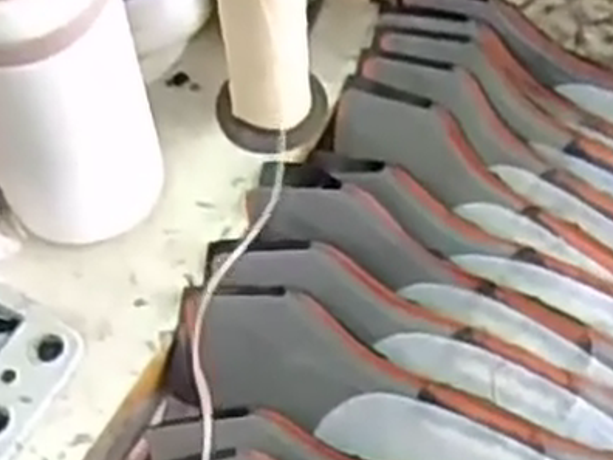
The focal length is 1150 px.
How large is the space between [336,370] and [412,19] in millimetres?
208

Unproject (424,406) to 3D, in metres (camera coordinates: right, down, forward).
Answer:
(0.054, 0.080, 0.519)

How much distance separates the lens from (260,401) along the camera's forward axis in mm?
550

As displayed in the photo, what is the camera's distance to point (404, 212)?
574mm

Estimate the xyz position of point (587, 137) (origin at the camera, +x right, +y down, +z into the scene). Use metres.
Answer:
(0.141, -0.046, 0.579)

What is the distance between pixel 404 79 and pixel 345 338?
6.28 inches

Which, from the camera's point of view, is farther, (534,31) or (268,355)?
(534,31)

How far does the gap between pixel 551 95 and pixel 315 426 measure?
0.216 m

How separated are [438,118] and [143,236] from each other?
0.170 metres

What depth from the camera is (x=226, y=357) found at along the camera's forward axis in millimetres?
559

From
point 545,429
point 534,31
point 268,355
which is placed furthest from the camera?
point 534,31

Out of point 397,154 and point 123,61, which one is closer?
point 123,61

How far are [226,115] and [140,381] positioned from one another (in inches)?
6.16

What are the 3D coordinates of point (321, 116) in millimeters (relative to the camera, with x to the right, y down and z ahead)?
(8, -60, 620)

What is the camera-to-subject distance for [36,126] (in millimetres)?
508

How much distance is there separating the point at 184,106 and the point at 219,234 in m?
0.085

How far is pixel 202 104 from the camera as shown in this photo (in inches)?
24.98

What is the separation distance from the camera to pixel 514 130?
598 mm

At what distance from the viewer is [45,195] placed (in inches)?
21.70

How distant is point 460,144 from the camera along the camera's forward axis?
23.96 inches

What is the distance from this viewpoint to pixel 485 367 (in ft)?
1.702

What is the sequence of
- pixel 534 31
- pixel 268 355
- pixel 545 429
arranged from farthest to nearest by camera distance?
pixel 534 31
pixel 268 355
pixel 545 429

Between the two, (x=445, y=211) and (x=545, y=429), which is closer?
(x=545, y=429)
